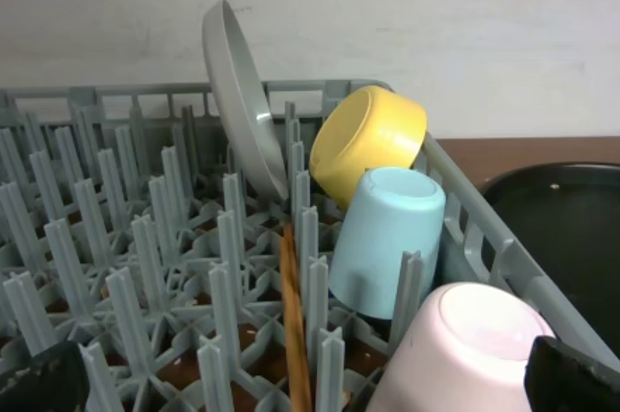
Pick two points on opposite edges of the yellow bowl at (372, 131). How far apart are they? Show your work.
Actual size ≈ 10.6 cm
Edges: (322, 187), (409, 99)
Size in the image = √((409 - 322)² + (187 - 99)²) = 124 px
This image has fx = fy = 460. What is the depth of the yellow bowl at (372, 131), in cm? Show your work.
Depth = focal length × actual size / size in the image = 460 × 10.6 / 124 = 39.3 cm
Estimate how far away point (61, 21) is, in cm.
54.2
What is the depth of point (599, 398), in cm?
7.2
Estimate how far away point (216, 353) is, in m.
0.20
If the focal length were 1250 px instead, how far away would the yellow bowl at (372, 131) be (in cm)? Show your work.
Depth = focal length × actual size / size in the image = 1250 × 10.6 / 124 = 106.9 cm
